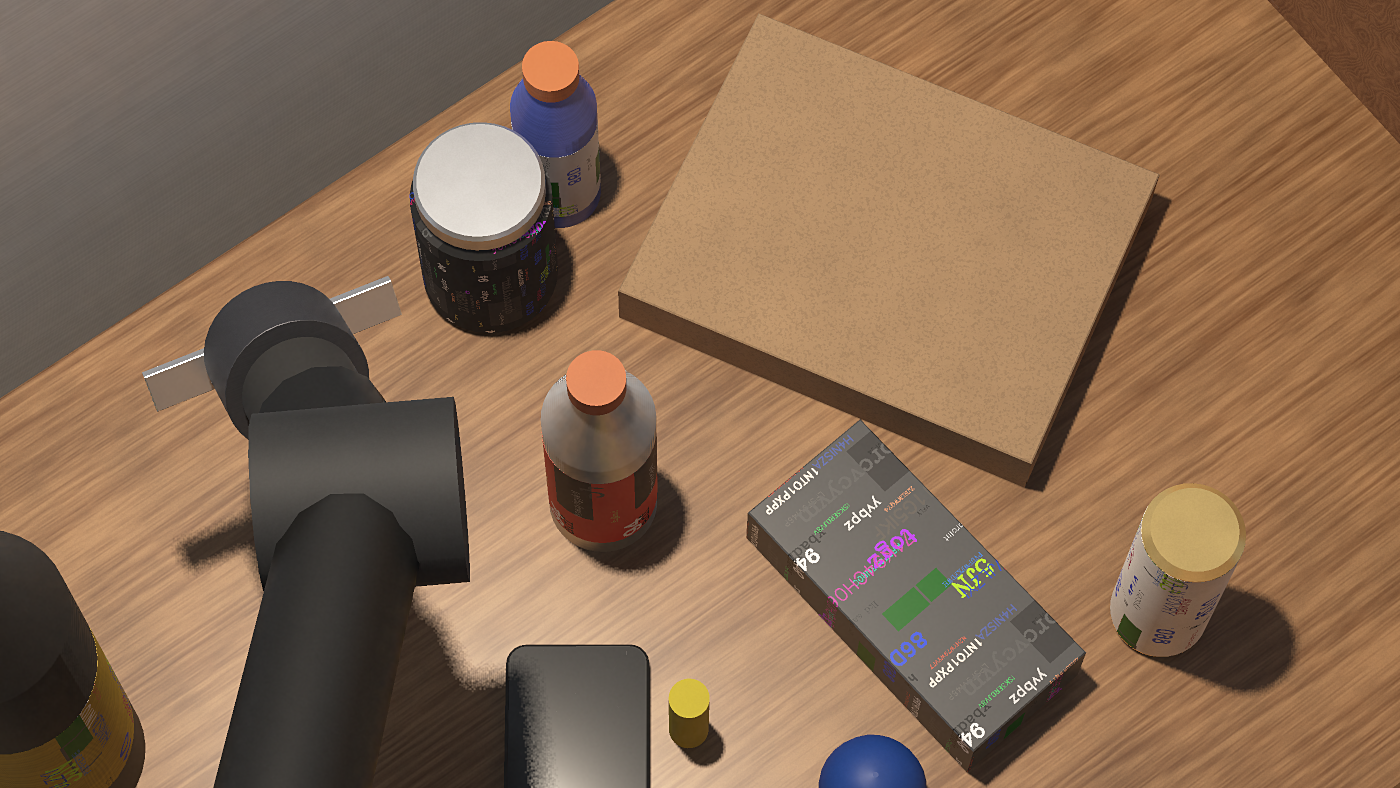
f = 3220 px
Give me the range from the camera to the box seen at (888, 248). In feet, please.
6

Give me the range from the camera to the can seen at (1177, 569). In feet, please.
5

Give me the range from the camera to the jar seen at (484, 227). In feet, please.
6

